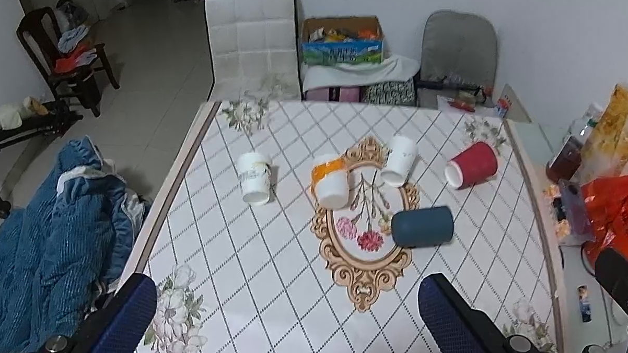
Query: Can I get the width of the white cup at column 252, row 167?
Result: 6.2 cm
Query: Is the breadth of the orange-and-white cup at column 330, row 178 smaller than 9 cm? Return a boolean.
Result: true
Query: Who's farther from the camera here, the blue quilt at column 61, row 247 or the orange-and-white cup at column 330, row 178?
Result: the blue quilt
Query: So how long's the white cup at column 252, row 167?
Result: 10.6 cm
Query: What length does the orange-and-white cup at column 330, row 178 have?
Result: 10.8 cm
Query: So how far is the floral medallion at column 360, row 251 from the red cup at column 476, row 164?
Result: 31.8 cm
